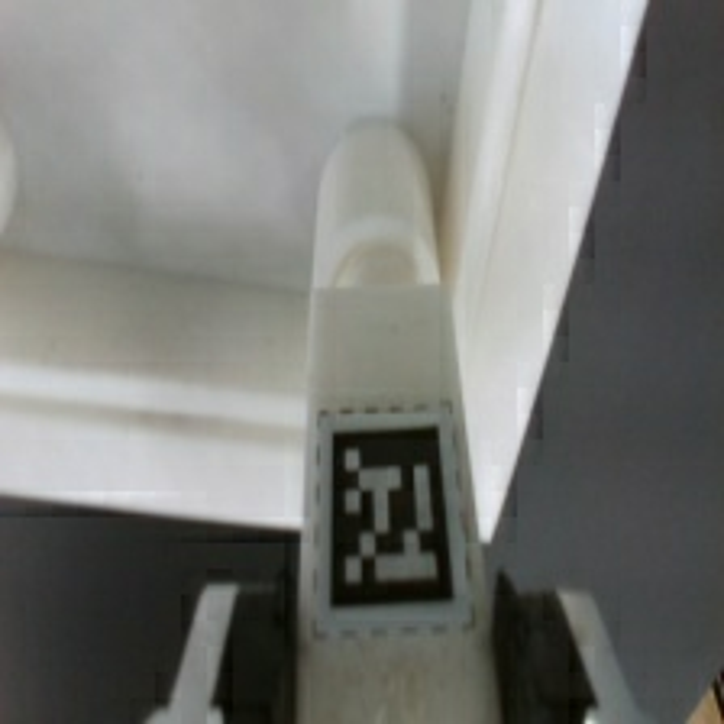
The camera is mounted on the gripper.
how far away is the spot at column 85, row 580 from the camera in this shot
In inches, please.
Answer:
9
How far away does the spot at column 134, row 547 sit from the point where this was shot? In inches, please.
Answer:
8
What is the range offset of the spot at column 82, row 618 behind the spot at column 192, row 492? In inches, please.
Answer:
3
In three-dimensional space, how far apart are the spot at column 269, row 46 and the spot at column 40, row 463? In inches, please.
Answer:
4
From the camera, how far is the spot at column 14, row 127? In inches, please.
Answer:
5
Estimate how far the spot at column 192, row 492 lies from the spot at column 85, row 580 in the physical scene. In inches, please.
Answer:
4
